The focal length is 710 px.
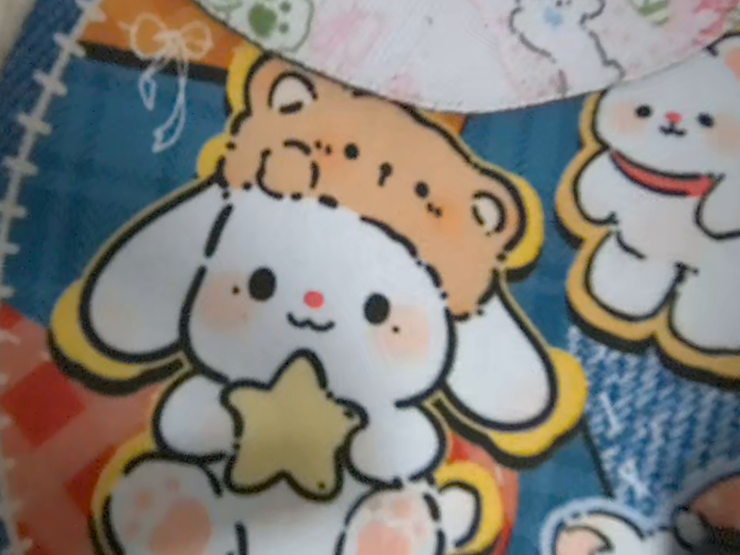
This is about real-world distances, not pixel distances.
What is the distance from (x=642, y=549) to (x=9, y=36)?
124 mm

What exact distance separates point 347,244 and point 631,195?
5.2cm

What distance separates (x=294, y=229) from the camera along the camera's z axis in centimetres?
9.6

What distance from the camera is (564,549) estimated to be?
0.397 feet

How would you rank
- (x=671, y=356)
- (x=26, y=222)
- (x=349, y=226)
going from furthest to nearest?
(x=671, y=356) → (x=349, y=226) → (x=26, y=222)

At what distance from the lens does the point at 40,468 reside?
3.16 inches

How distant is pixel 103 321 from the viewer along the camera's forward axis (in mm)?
83

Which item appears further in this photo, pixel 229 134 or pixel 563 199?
pixel 563 199

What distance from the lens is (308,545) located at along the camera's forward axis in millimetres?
98

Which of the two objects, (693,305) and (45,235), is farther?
(693,305)

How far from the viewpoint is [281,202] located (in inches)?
3.74

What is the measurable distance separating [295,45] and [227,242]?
2.6 cm

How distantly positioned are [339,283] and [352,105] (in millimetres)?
23

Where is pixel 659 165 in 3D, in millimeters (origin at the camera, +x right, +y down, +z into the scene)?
(47, -18, 126)

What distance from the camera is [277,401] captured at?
0.312 feet

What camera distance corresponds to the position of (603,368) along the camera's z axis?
0.122 metres

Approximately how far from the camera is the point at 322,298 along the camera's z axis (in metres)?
0.098

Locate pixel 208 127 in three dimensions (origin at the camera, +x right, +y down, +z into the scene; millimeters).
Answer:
(-21, -18, 89)

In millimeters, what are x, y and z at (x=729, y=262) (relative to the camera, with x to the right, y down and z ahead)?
(60, -3, 133)

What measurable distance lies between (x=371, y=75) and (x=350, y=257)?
0.078 feet

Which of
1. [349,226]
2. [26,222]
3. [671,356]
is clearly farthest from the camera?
[671,356]

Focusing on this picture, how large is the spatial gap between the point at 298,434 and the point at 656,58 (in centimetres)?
8.3
